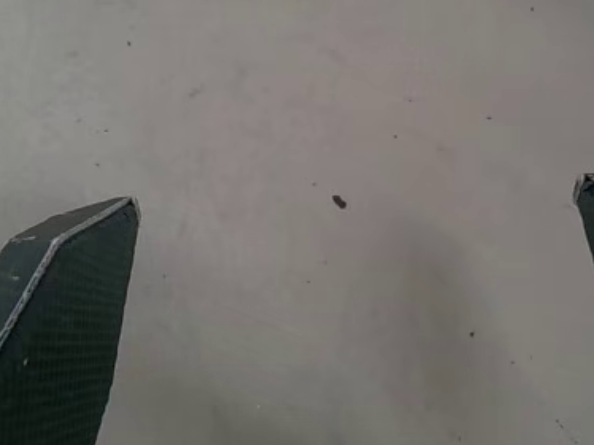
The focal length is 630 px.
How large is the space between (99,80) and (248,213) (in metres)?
0.05

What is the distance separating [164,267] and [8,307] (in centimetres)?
5.6

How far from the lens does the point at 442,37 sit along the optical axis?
173 mm

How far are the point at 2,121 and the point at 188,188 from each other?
42 millimetres

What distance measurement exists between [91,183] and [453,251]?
3.08 inches

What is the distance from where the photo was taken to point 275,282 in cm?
12.5

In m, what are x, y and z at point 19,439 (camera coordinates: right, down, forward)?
(-0.028, 0.022, 0.064)

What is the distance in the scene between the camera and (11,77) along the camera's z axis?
0.14 metres

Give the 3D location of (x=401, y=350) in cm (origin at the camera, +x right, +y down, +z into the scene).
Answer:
(2.0, 2.5, 12.4)

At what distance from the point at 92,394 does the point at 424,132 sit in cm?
10.2

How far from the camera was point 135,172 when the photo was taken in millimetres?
131

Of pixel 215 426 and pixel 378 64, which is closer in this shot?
pixel 215 426

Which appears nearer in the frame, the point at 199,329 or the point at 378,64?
the point at 199,329

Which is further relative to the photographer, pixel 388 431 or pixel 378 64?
pixel 378 64

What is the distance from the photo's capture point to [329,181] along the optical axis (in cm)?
14.3

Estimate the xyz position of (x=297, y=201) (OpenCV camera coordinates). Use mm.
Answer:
(0, -5, 136)

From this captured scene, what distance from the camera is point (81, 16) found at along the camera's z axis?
15.0cm

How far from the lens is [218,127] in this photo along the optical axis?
0.14 metres

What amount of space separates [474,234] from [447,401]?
0.122 feet

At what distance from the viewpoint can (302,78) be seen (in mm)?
155

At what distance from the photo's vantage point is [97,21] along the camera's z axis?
5.92 inches
